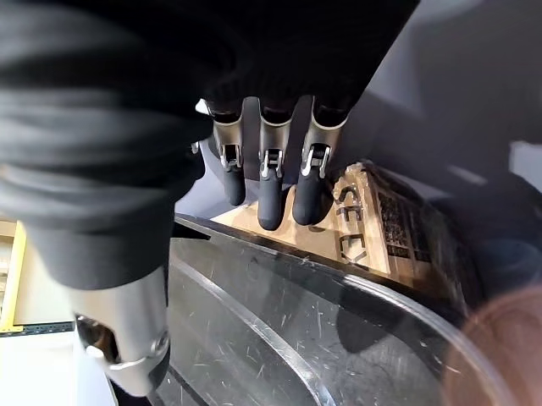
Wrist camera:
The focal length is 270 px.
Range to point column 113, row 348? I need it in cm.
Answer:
Roughly 7.6 centimetres
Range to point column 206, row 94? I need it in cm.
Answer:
Roughly 6.8 centimetres
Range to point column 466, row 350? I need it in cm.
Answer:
Roughly 8.7 centimetres
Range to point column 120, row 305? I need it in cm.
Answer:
Roughly 6.8 centimetres
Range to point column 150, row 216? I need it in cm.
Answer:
Roughly 5.9 centimetres
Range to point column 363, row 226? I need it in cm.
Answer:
Roughly 12.8 centimetres
